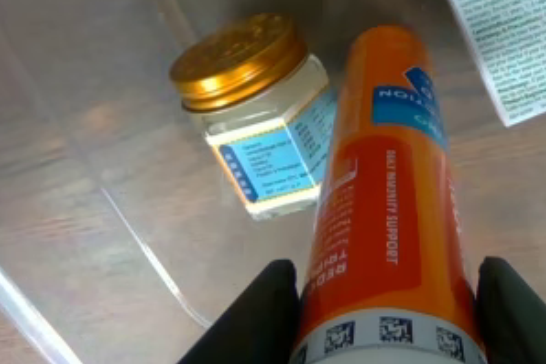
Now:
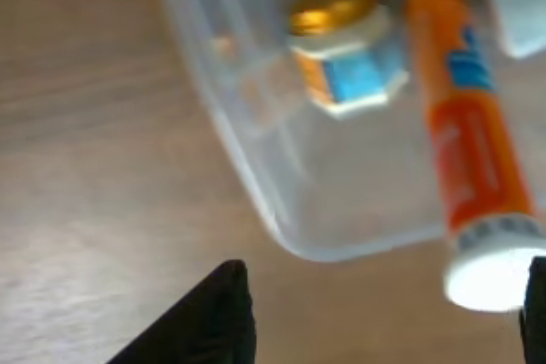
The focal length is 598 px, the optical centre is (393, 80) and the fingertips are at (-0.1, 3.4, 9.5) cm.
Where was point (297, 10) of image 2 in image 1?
[182, 70]
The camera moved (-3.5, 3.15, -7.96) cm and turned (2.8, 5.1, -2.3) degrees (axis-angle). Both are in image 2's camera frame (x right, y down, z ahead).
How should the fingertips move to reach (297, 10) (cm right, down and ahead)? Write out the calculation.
In image 1: (182, 70)
Lens distortion: small
With the camera's turn undone = (182, 70) rotated by (-2.8, -5.1, 2.3) degrees = (120, 90)
Parallax in x = 120 - 297 = -177 px
Pixels from centre = 120 - 393 = -273 px
Depth = (focal length * move right - pixels from centre * move ahead) / parallax = (598 * (-3.5) - (-273) * (-7.96)) / (-177) = (-2093 - 2173.08) / (-177) = -4266.08 / (-177) = 24.1 cm
Right of the camera = (x - centre x) * depth / focal length = (297 - 393) * 24.1 / 598 = -3.9 cm
Down from the camera = (y - centre y) * depth / focal length = (10 - 80) * 24.1 / 598 = -2.8 cm
Offset = (right, down, depth) - fingertips = (-3.9, -2.8, 24.1) - (-0.1, 3.4, 9.5) = (-3.8, -6.2, 14.6) cm
Between the fingers? no
